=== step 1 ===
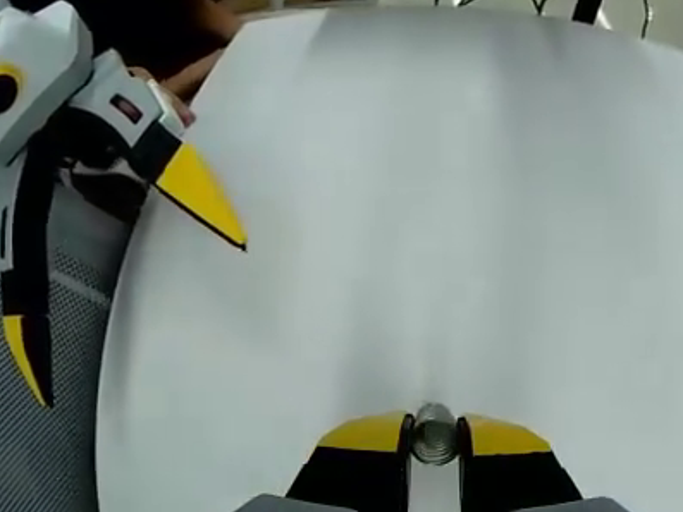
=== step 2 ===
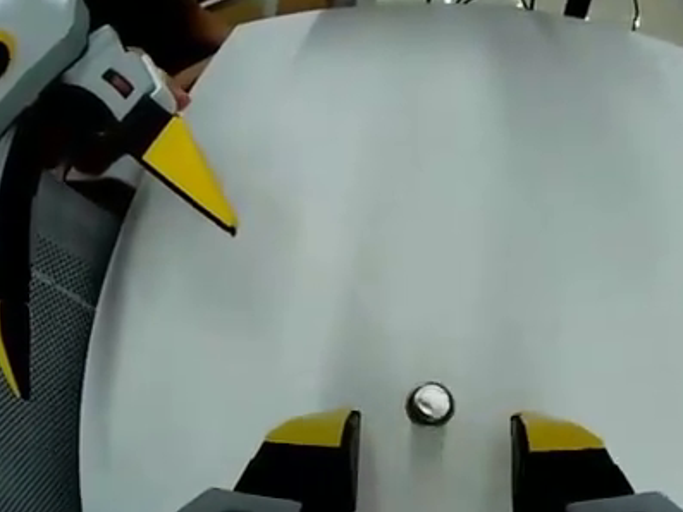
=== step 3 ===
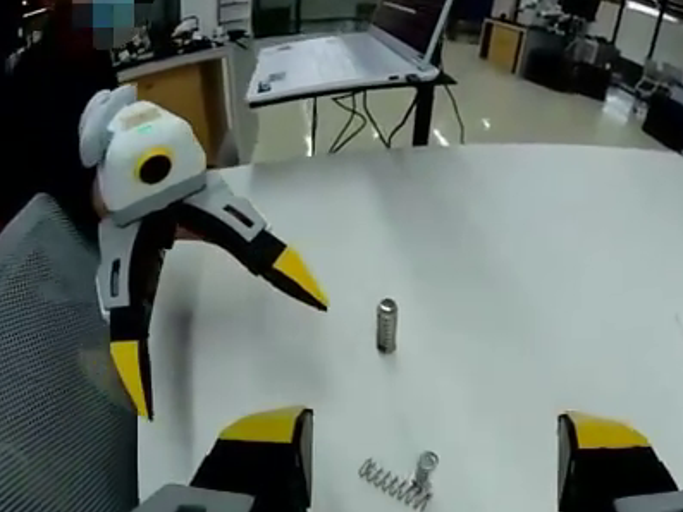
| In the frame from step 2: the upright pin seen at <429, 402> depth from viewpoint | 10.1 cm |
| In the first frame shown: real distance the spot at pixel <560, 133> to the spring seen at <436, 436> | 22.3 cm |
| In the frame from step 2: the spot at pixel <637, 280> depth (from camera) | 15.1 cm |
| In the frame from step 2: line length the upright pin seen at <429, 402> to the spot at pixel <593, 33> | 38.9 cm |
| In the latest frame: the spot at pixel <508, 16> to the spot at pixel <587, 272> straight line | 612.4 cm |
